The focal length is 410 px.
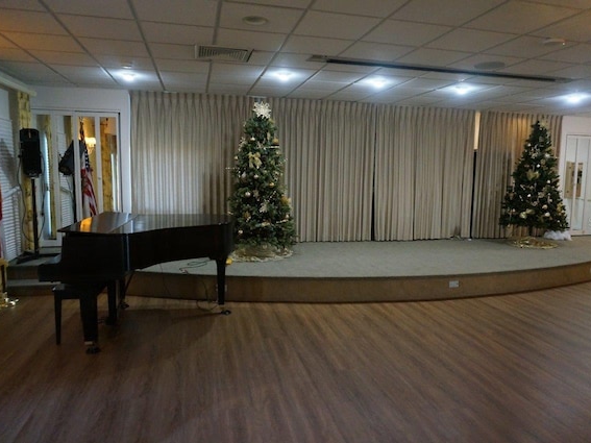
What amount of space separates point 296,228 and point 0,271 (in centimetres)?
435

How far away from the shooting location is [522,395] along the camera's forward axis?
9.46ft

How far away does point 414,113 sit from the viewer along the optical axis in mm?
7819

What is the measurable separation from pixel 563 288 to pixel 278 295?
13.6ft

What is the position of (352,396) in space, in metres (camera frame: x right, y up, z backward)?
(0.40, -1.23, -2.87)

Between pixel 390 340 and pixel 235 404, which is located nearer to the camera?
pixel 235 404

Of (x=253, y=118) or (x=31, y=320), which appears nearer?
(x=31, y=320)

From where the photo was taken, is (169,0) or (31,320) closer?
(169,0)

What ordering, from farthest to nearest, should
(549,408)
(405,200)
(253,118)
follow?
(405,200)
(253,118)
(549,408)

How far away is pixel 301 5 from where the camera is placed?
311 centimetres

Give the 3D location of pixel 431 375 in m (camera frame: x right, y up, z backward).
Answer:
(1.06, -1.21, -3.18)

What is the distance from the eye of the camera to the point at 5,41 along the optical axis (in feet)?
13.3

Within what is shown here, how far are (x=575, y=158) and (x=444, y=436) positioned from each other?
28.9ft

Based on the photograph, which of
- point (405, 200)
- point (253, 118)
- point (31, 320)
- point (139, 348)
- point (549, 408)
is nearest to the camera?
point (549, 408)

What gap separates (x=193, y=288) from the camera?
5.11m

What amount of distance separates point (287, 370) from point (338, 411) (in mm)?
668

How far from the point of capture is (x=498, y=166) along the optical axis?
8293 mm

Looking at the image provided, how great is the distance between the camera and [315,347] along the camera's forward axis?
3706 mm

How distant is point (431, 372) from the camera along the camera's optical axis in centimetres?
323

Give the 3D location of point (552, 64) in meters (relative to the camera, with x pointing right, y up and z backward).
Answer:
(2.92, 1.78, -4.58)

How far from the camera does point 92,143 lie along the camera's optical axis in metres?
6.79

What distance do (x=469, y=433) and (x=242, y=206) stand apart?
4149mm

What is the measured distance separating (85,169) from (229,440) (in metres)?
5.62
